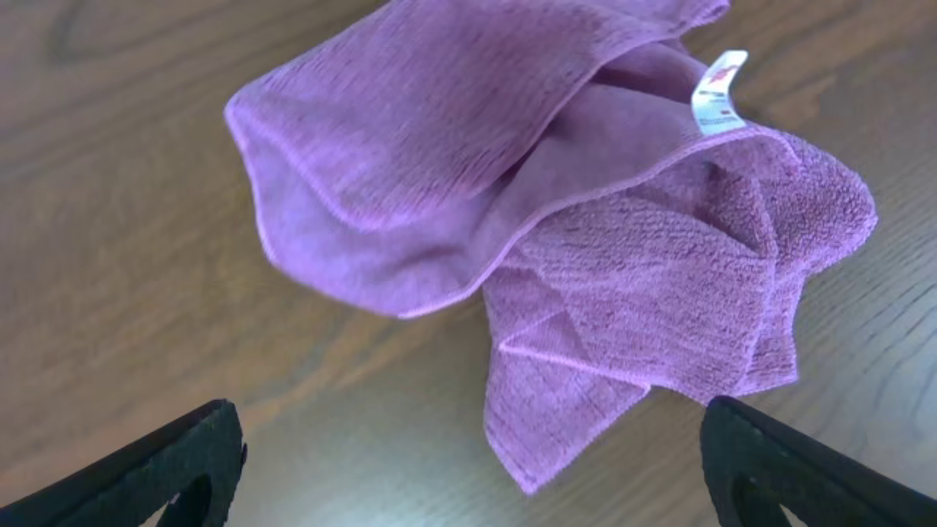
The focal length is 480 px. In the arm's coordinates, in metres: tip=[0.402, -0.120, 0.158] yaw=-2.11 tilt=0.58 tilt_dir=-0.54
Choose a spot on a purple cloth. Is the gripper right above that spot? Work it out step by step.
Purple cloth: at (479, 154)
Spot straight below the gripper: (464, 372)
Gap right in the picture ≈ 0.007 m
Gap up in the picture ≈ 0.113 m
Picture right, in the arm's axes = (cos(yaw), sin(yaw)) = (cos(-2.11), sin(-2.11)) = (-0.513, -0.858)
Picture up, in the arm's axes = (-sin(yaw), cos(yaw)) = (0.858, -0.513)
Move = gap right * picture right + gap up * picture up = 0.007 * (-0.513, -0.858) + 0.113 * (0.858, -0.513) = (0.093, -0.064) m
Goal = tip + move = (0.402, -0.120) + (0.093, -0.064) = (0.495, -0.184) m
Distance to move = sqrt(0.093^2 + (-0.064)^2) = 0.113 m
Lined up (within 0.02 m)? 0.113 >= 0.02, so no
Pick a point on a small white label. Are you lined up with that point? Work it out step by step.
Small white label: at (713, 110)
Spot straight below the gripper: (464, 372)
Gap right in the picture ≈ 0.109 m
Gap up in the picture ≈ 0.119 m
Picture right, in the arm's axes = (cos(yaw), sin(yaw)) = (cos(-2.11), sin(-2.11)) = (-0.513, -0.858)
Picture up, in the arm's axes = (-sin(yaw), cos(yaw)) = (0.858, -0.513)
Move = gap right * picture right + gap up * picture up = 0.109 * (-0.513, -0.858) + 0.119 * (0.858, -0.513) = (0.046, -0.155) m
Goal = tip + move = (0.402, -0.120) + (0.046, -0.155) = (0.448, -0.275) m
Distance to move = sqrt(0.046^2 + (-0.155)^2) = 0.162 m
Lined up (within 0.02 m)? 0.162 >= 0.02, so no
